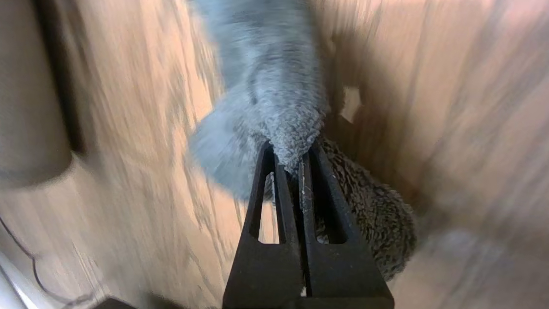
Of the surface at <11, 89> and the surface at <509, 208>, the one in front from the camera's view is the surface at <509, 208>.
Of the cloth located at <269, 77> and the surface at <80, 57>, the one in front from the camera's view is the cloth located at <269, 77>.
Of the surface at <333, 30> and the surface at <85, 200>, the one in front from the camera's view is the surface at <333, 30>.
Of the surface at <151, 242> and the surface at <353, 84>, the one in front from the camera's view is the surface at <353, 84>.
The vector from the cloth located at <269, 77> to the surface at <11, 89> has a length of 287 mm.
